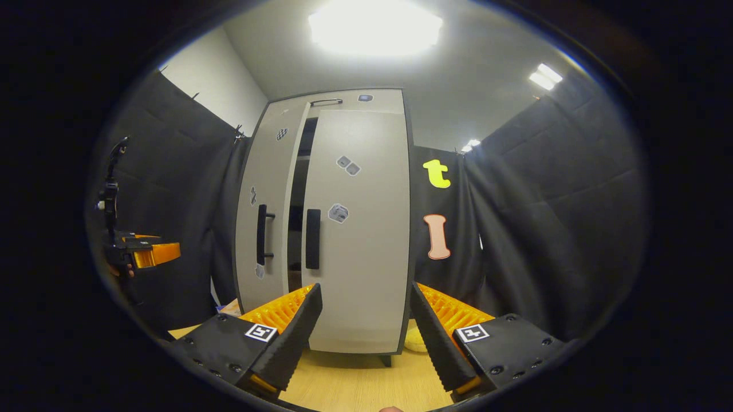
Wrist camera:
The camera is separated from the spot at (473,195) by 1157 millimetres.
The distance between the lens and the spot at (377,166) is 399 millimetres.
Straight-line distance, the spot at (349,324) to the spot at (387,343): 109 millimetres.
